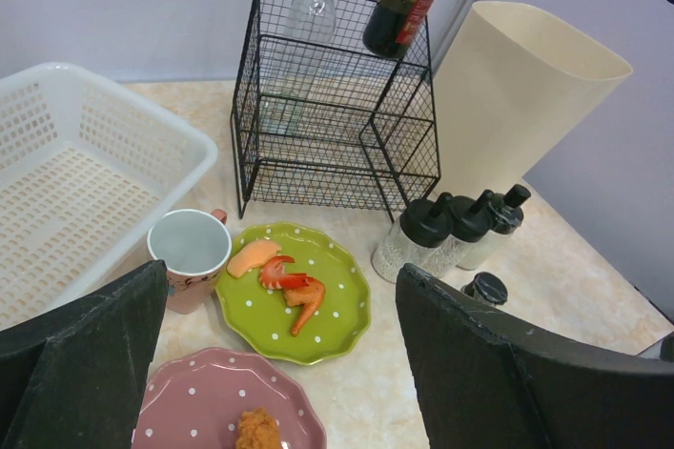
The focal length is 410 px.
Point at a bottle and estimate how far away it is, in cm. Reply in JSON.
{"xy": [418, 234], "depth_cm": 49.8}
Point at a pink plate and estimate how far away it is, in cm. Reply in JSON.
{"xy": [218, 382], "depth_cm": 41.6}
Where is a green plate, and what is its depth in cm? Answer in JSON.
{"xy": [257, 315], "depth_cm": 47.7}
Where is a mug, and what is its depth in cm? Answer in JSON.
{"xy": [188, 238], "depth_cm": 44.9}
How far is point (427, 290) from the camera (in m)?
0.12
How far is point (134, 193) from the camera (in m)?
0.55
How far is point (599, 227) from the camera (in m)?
0.79
